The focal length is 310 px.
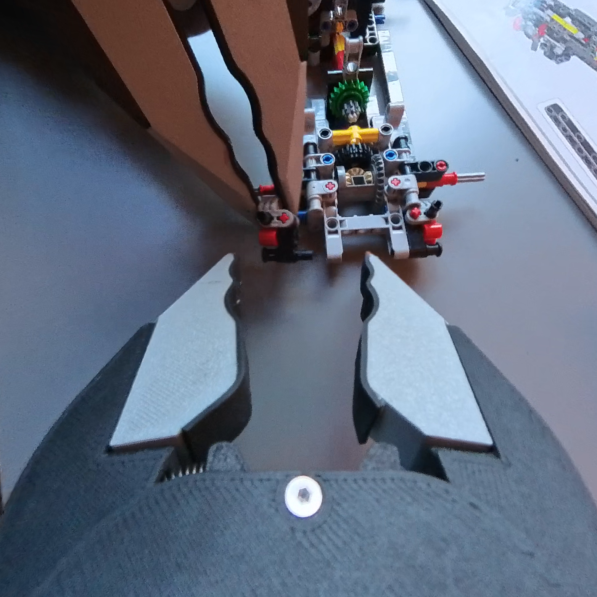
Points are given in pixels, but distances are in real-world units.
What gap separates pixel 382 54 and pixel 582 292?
18.0cm

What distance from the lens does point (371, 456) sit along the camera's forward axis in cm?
6.0

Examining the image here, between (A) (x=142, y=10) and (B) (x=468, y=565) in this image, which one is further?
(A) (x=142, y=10)

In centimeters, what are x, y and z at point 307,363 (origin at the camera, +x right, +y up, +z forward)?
(0.5, -3.2, 15.3)

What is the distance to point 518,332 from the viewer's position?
15.7 centimetres

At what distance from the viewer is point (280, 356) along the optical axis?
0.505 feet

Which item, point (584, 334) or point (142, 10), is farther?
point (584, 334)

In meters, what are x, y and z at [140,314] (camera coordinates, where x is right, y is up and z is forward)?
(-0.081, -0.008, 0.159)

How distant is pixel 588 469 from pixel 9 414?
26.5 centimetres

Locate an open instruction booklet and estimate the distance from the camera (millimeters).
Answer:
(570, 97), 192 millimeters

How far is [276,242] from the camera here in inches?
5.41

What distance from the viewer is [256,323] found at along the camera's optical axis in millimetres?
158

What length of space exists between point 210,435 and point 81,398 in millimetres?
31

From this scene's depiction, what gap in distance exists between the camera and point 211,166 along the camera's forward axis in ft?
0.400

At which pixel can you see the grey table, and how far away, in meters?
(95,236), 0.169 meters

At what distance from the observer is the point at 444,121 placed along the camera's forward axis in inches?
7.53

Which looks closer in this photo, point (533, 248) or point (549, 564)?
point (549, 564)

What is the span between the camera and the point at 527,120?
0.615ft

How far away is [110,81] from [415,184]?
0.130 m
